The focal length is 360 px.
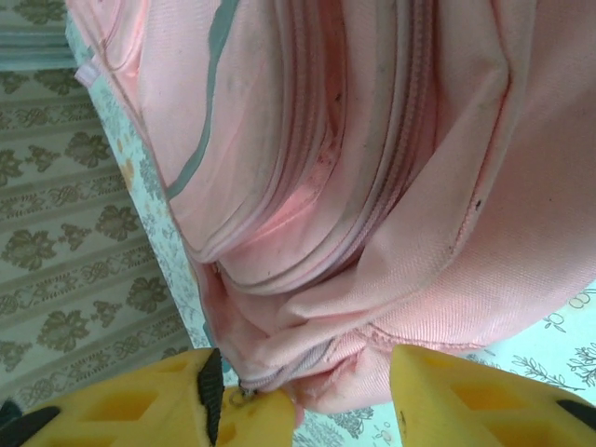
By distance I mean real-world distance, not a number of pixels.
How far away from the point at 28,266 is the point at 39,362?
0.490ft

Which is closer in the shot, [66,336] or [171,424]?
[171,424]

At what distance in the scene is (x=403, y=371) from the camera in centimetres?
8.2

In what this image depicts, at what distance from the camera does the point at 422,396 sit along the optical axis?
0.070 metres

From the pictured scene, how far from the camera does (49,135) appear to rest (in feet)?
2.035

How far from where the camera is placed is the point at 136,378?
0.240ft

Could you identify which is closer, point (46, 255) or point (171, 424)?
point (171, 424)

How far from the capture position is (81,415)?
61mm

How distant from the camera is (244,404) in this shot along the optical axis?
161 mm

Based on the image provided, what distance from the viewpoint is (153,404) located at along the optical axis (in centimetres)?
6.5

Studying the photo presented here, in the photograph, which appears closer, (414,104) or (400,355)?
(400,355)

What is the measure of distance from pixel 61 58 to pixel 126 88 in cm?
48.9

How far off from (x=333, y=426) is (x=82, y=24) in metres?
0.429

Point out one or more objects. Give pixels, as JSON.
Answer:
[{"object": "backpack", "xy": [372, 167]}]

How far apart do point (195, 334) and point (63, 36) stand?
0.560 meters

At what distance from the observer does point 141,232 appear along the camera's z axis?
2.221 feet

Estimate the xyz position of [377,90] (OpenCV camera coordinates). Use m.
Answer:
(0.028, -0.047, 0.130)

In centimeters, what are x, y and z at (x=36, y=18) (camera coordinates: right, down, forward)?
(-42.1, -32.7, 57.5)
